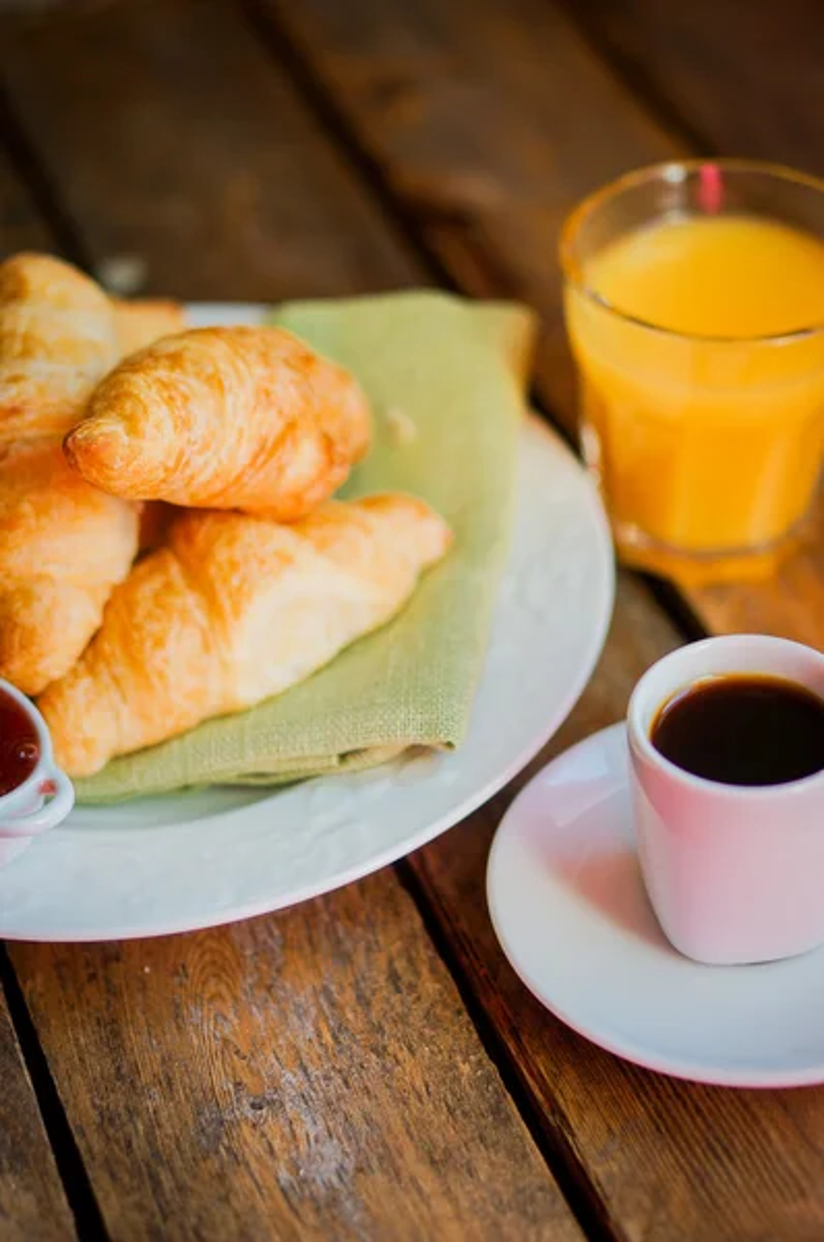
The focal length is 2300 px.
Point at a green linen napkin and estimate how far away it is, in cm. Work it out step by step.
Position in the image: (450, 611)
Edge pixels: (284, 781), (491, 305)
Size in the image = sqrt((491 - 284)^2 + (781 - 305)^2) = 519 px
Real size: about 14.6 cm
Depth = focal length * real size / size in the image = 2300 * 14.6 / 519 = 64.7 cm
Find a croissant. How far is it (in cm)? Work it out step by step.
Position in the image: (234, 619)
Edge pixels: (48, 723), (429, 512)
Size in the image = sqrt((429 - 48)^2 + (723 - 512)^2) = 436 px
Real size: about 11.4 cm
Depth = focal length * real size / size in the image = 2300 * 11.4 / 436 = 60.1 cm
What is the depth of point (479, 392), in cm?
69.5
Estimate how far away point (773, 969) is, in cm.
54.3
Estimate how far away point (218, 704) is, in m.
0.602
